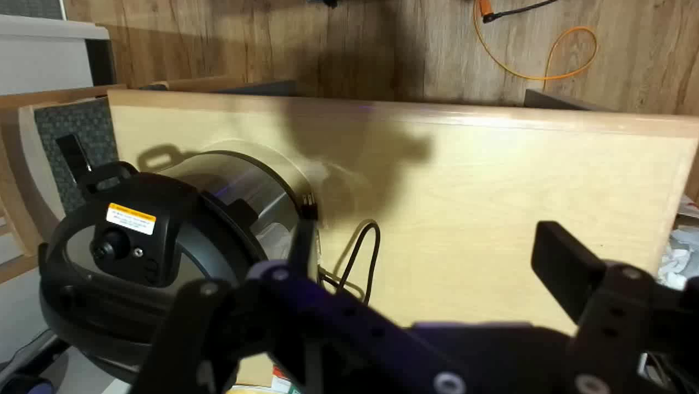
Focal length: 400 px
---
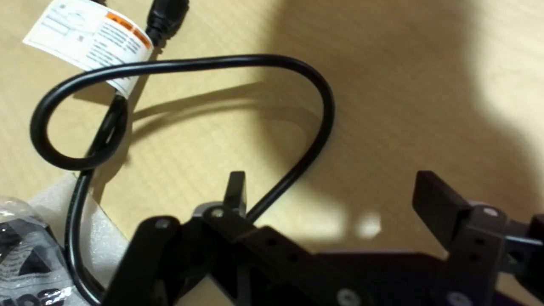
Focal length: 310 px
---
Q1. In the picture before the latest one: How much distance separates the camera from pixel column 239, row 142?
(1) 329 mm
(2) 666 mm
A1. 2

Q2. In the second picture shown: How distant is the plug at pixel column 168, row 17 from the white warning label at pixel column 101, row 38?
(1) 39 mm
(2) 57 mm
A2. 2

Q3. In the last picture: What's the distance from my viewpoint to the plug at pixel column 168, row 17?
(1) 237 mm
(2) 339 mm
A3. 1

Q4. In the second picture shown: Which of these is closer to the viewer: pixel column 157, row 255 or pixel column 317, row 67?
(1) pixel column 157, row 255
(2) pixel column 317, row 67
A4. 1

